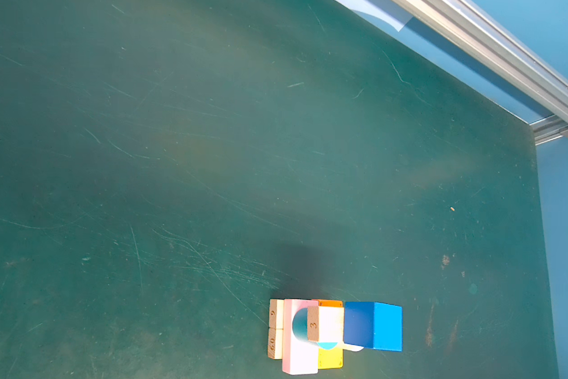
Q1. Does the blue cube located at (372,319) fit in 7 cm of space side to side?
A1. yes

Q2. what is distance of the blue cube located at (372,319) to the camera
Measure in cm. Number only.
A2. 21.5

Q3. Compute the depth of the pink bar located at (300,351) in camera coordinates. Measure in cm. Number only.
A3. 26.5

